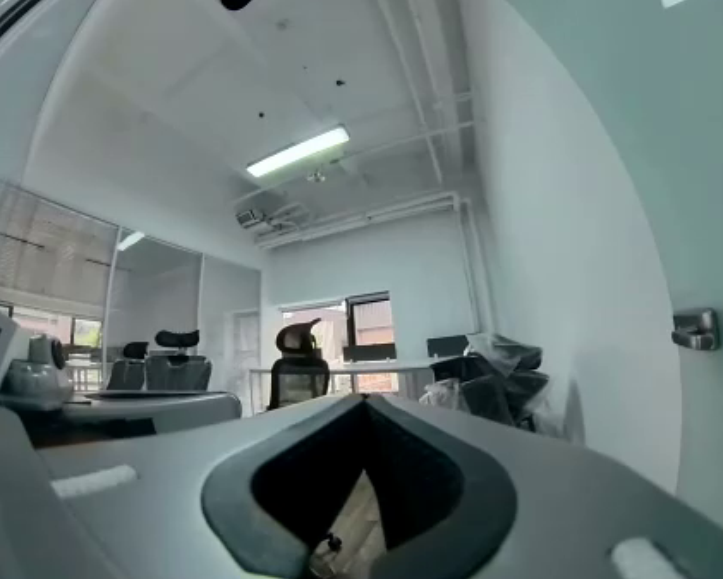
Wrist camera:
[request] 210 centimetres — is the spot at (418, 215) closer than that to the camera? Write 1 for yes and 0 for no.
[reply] 0
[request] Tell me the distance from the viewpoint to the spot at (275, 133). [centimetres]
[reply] ~306.0 centimetres.
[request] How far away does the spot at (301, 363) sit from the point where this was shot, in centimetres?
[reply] ~124.3 centimetres.
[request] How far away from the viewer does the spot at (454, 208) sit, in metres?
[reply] ~3.576 metres.
